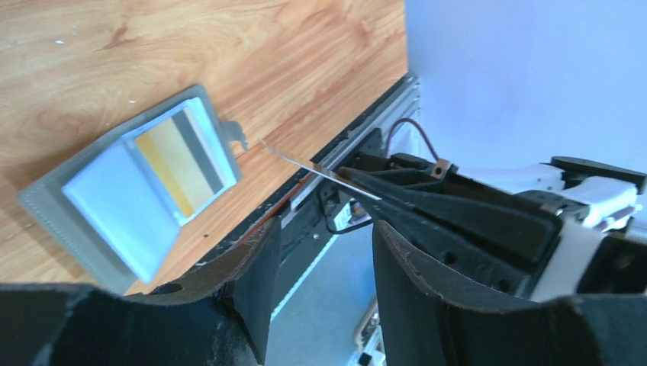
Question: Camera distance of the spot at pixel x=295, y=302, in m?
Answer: 0.49 m.

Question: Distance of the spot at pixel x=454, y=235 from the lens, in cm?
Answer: 19 cm.

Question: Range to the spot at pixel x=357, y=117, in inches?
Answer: 21 in.

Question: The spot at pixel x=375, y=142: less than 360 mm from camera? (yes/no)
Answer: No.

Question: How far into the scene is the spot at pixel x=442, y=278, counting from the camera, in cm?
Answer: 8 cm.

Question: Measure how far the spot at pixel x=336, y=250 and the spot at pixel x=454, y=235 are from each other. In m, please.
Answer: 0.39 m.

